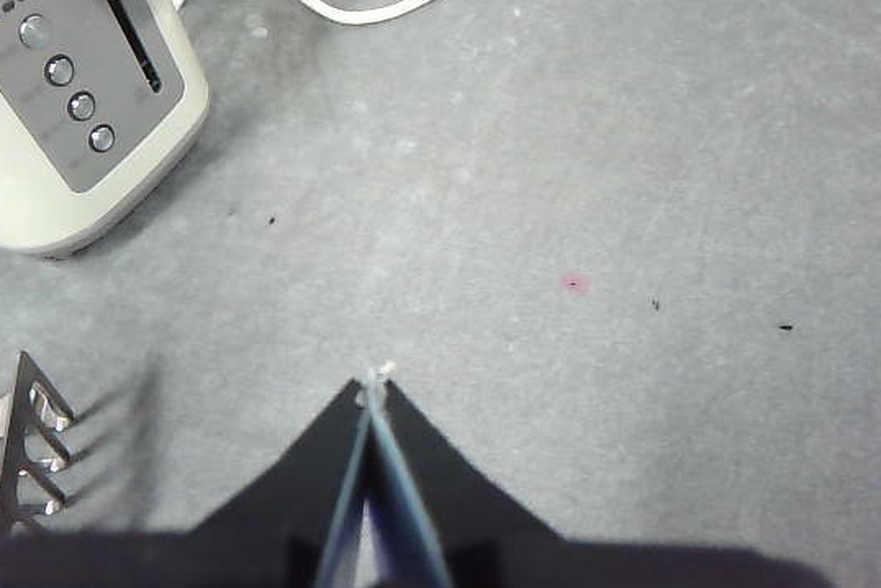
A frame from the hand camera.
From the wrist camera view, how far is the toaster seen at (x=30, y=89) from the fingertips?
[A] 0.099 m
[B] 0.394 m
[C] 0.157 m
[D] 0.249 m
D
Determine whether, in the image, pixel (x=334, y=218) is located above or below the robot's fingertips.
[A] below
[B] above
B
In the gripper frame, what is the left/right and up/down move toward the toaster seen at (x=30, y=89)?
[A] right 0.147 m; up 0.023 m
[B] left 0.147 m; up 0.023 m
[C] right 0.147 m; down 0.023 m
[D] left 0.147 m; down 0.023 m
B
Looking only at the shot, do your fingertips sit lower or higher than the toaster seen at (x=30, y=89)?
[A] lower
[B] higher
A
